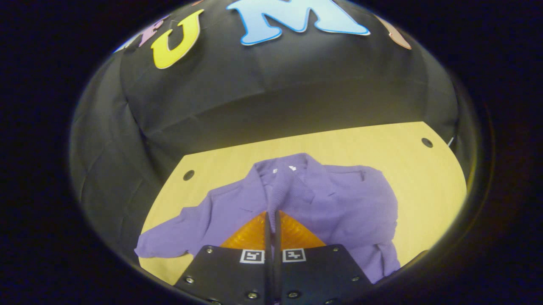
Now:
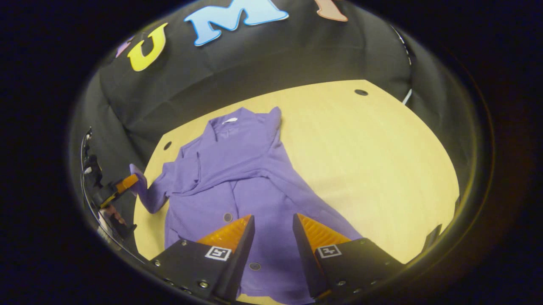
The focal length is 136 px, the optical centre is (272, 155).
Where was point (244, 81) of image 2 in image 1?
[306, 110]
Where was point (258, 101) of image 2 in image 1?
[318, 140]
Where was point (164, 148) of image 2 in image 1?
[184, 177]
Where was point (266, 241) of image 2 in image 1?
out of view
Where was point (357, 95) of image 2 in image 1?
[424, 146]
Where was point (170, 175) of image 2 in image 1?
[191, 227]
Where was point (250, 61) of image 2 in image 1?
[319, 84]
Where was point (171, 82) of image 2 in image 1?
[202, 93]
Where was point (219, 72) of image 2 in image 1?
[273, 90]
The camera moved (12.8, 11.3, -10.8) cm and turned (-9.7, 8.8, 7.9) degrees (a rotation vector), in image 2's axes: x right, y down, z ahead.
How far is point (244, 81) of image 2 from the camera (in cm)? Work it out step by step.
In image 1: (306, 110)
Lens distortion: too large to triangulate
Depth by eye ~ 46.1 cm
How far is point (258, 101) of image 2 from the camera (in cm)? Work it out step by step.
In image 1: (318, 140)
Lens distortion: too large to triangulate
Depth by eye ~ 50.1 cm
